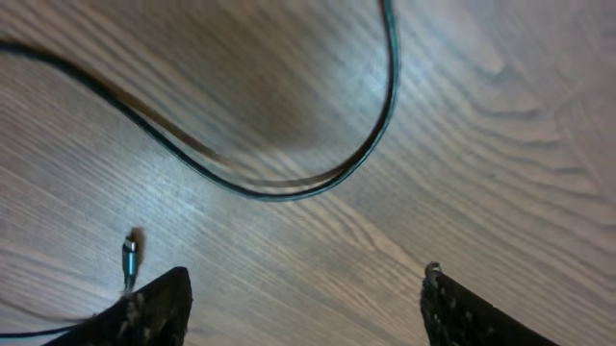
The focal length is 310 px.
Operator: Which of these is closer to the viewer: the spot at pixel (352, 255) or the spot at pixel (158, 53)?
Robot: the spot at pixel (158, 53)
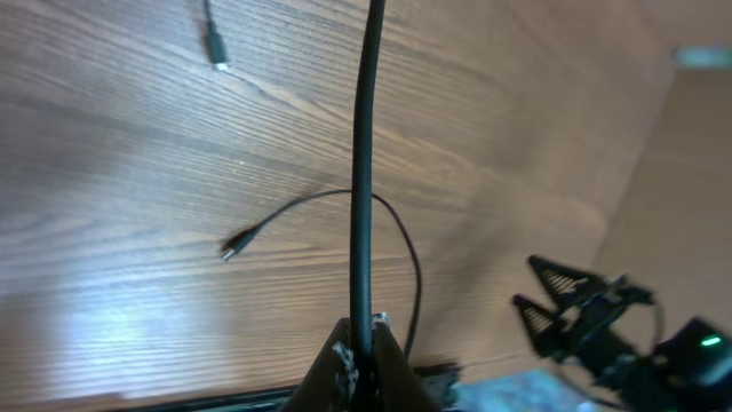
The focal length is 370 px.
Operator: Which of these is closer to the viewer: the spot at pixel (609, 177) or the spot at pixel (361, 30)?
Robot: the spot at pixel (361, 30)
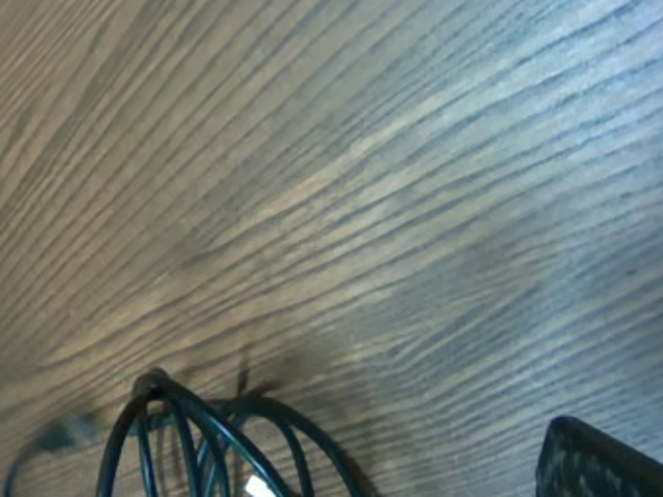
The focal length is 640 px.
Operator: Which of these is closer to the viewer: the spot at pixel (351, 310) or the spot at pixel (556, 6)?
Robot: the spot at pixel (556, 6)
